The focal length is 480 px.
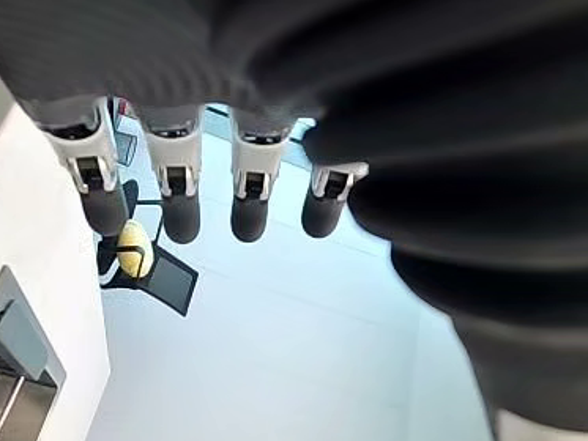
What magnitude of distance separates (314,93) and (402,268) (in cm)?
3.8

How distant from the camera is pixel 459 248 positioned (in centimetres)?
7.1

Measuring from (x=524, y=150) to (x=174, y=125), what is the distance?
8.4 centimetres

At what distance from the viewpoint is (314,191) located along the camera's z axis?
0.536ft

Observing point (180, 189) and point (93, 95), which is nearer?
point (93, 95)

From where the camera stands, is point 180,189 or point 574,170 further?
point 180,189

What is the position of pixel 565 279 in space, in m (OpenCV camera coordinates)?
(0.038, 0.008, 0.069)

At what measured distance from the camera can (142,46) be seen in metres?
0.076

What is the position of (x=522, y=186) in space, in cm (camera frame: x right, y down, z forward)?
(3.0, -0.4, 6.4)

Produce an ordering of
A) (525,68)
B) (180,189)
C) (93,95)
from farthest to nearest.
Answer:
(180,189)
(93,95)
(525,68)

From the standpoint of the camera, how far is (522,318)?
7.3 centimetres

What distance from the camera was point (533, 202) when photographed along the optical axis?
0.064 m

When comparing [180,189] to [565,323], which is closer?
[565,323]

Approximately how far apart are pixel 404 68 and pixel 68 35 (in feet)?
0.168

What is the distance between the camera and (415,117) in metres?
0.063

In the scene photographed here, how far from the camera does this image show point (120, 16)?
0.071 metres

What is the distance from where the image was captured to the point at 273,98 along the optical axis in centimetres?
7.9

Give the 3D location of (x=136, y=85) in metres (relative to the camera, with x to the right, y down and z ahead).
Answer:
(-0.028, -0.024, 0.086)

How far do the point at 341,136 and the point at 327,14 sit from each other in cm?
1.8

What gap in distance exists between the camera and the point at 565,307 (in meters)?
0.070

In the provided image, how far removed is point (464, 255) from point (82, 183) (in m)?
0.103

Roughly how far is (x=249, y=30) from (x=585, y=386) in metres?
0.098

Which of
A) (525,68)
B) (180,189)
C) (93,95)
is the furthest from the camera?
(180,189)
